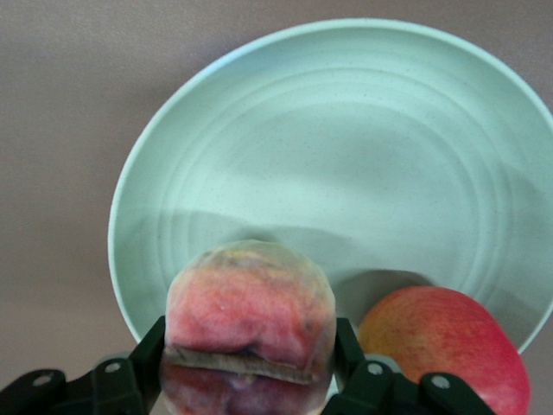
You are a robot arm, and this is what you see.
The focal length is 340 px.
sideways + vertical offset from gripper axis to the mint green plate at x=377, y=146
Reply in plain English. The planar move that aligns the end effector with the mint green plate is 60 millimetres right and 90 millimetres up.
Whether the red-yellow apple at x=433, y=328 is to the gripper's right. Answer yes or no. yes
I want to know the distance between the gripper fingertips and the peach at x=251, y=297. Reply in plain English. From the fingertips, the distance to the peach at x=251, y=297 comes to 50 millimetres.
